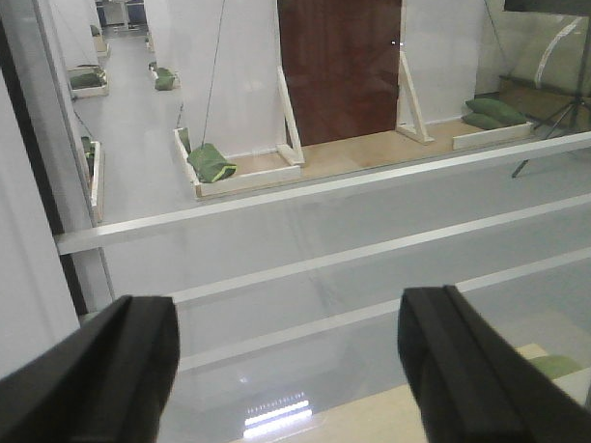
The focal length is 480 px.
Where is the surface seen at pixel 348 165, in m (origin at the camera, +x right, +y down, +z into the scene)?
(0.044, -0.046, 0.394)

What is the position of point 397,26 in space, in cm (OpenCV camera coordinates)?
(8.5, -16.3, 39.4)

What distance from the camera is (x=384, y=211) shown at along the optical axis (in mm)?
413

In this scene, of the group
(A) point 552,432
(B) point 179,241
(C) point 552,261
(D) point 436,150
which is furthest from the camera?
(C) point 552,261

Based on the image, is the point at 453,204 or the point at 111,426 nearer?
the point at 111,426

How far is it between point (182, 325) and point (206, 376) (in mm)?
63

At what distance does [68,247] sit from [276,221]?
15.2 centimetres

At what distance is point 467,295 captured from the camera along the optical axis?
492 mm

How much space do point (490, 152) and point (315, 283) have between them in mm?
196

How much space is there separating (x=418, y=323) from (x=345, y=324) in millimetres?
363

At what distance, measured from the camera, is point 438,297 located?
0.354 ft

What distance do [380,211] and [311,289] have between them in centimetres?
9.1

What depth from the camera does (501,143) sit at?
0.440 m

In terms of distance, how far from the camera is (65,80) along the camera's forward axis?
0.313 metres

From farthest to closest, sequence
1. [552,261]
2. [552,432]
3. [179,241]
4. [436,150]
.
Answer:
[552,261] > [436,150] > [179,241] > [552,432]

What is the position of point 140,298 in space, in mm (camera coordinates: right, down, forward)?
(-36, 18, 112)

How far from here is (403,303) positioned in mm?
112

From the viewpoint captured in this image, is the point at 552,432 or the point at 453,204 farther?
the point at 453,204

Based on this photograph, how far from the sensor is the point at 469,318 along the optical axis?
0.101 metres

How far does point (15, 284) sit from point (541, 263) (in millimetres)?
482

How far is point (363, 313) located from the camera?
17.91 inches

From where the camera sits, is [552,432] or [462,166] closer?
[552,432]

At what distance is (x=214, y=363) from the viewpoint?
423mm
